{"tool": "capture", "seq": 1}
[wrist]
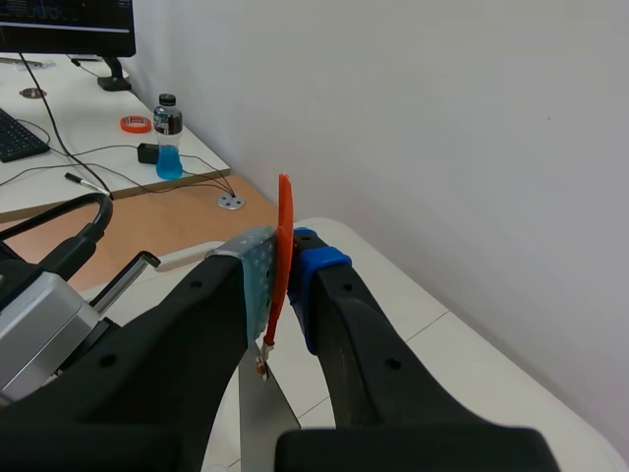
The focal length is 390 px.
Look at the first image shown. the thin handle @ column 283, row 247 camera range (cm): 11.6
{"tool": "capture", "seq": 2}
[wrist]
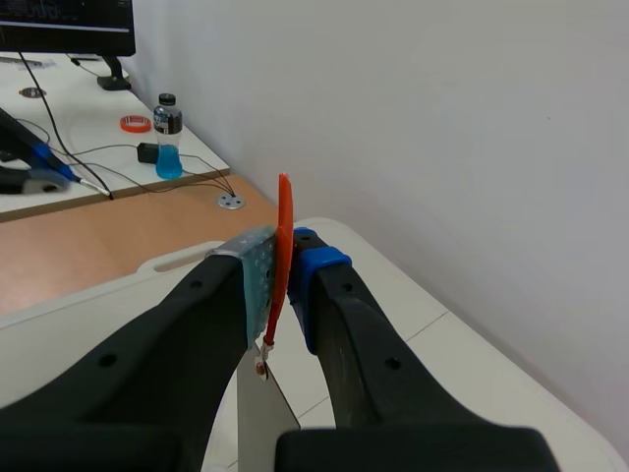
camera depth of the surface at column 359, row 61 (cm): 73.2
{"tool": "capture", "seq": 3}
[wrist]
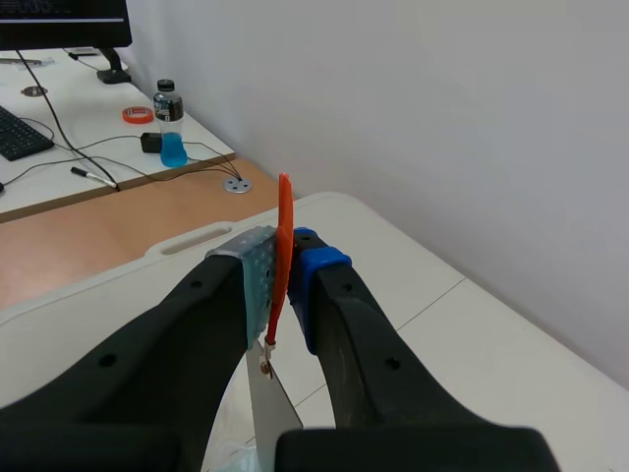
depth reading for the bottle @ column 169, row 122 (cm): 97.7
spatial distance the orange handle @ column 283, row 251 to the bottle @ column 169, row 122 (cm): 98.1
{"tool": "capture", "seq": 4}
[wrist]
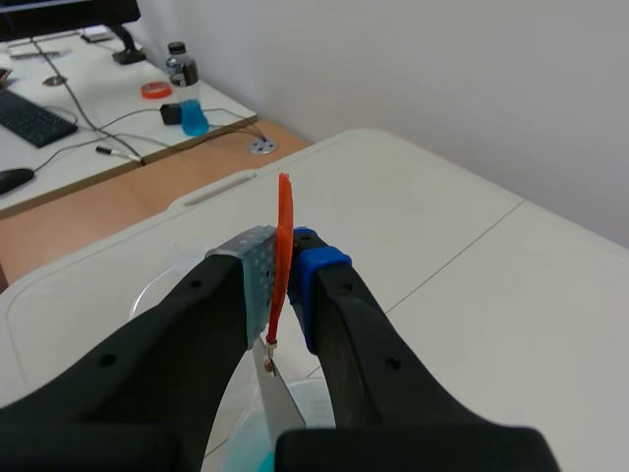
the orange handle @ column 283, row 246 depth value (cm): 11.6
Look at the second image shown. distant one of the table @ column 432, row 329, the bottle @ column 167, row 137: bottle
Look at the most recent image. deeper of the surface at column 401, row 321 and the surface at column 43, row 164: surface at column 43, row 164
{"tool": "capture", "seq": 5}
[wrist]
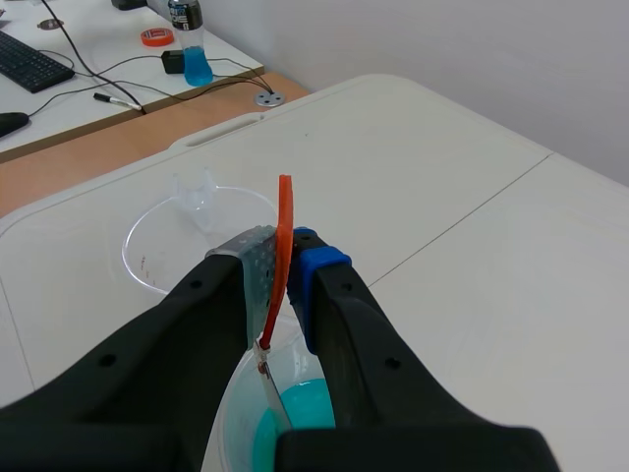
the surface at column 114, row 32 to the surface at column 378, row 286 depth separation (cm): 86.2
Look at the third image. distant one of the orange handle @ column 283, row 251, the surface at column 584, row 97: surface at column 584, row 97
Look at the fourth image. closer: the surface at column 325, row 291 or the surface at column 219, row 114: surface at column 325, row 291
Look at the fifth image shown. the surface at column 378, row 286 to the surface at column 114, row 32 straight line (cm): 128.9
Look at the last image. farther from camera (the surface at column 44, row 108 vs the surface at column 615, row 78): surface at column 44, row 108
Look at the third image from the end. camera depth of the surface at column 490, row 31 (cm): 54.2
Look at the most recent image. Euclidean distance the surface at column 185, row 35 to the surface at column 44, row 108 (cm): 36.5
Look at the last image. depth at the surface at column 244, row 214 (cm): 37.0
